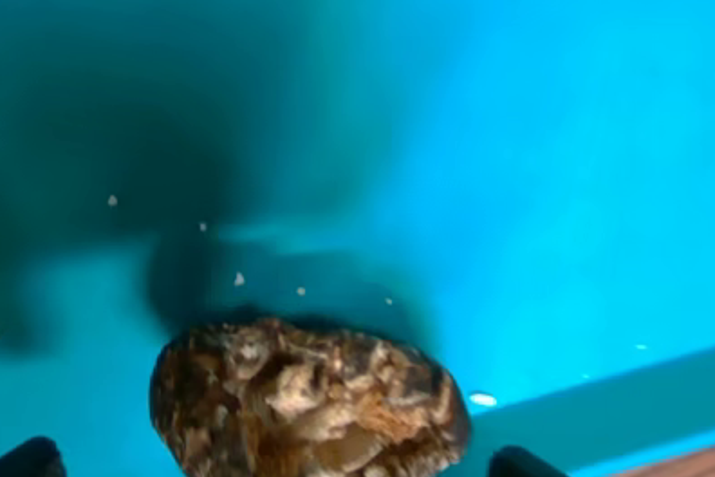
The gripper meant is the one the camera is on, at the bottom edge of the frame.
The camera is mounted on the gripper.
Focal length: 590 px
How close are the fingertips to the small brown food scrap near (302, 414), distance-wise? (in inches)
0.4 inches.
